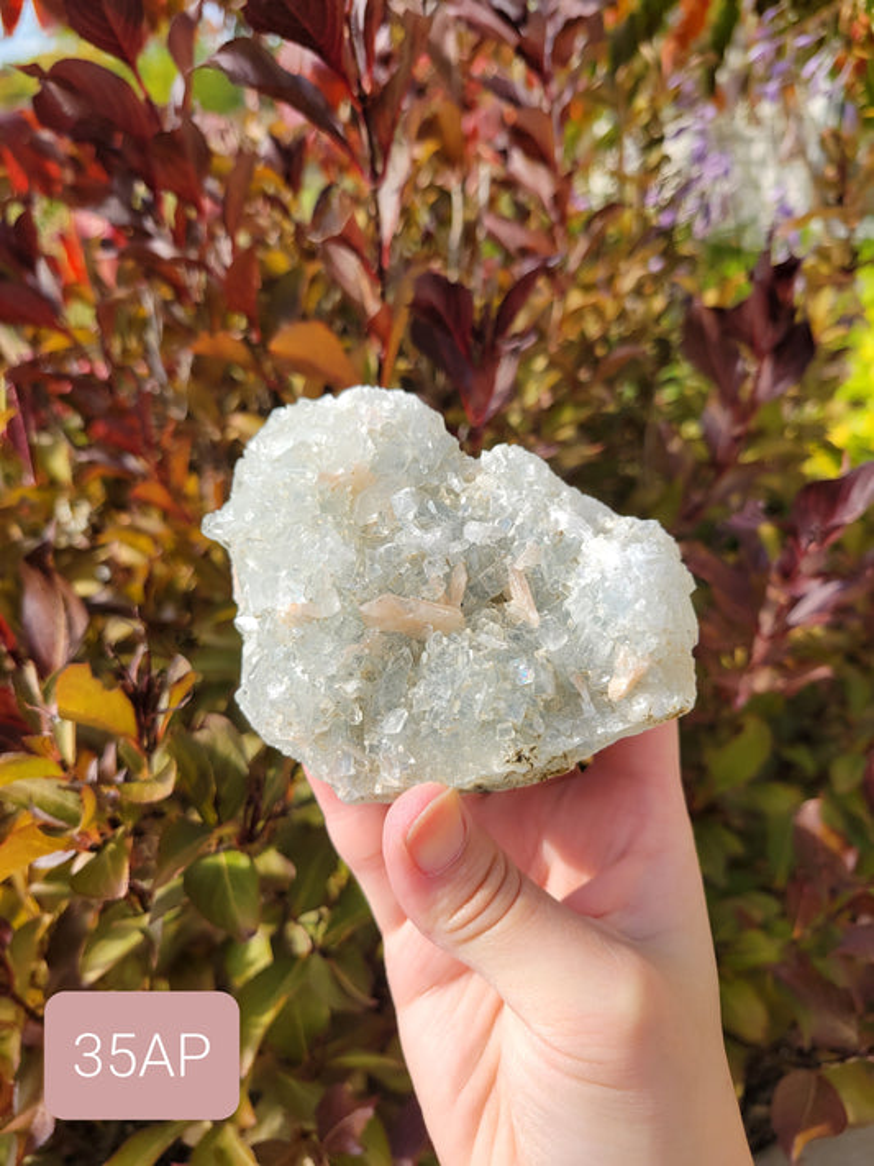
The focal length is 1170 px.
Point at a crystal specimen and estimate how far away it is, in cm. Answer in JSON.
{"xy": [440, 604], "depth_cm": 23.3}
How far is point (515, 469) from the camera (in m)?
0.248
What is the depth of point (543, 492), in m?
0.246
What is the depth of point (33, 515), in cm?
32.7
